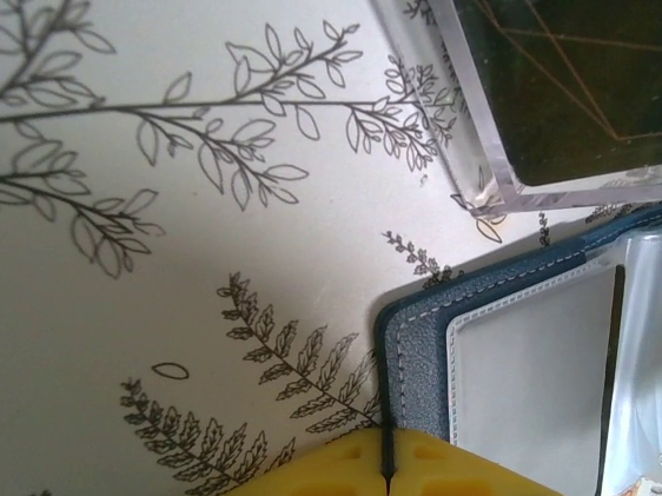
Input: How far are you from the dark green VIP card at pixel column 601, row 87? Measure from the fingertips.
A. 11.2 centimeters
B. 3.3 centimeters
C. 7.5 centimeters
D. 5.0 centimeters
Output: C
